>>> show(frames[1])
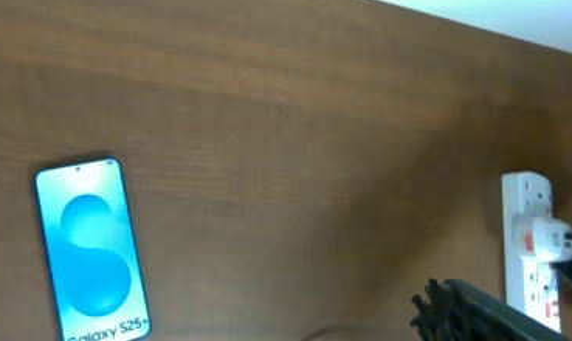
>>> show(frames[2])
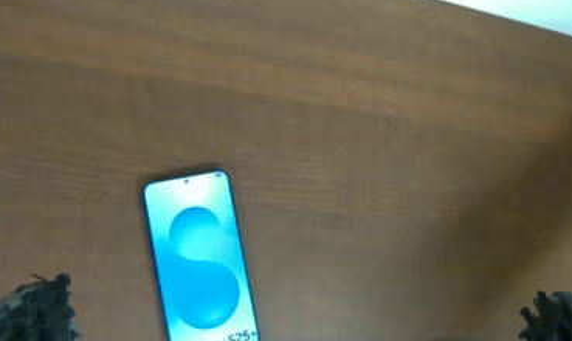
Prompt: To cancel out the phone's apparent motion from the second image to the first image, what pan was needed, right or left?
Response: left

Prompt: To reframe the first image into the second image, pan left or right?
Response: left

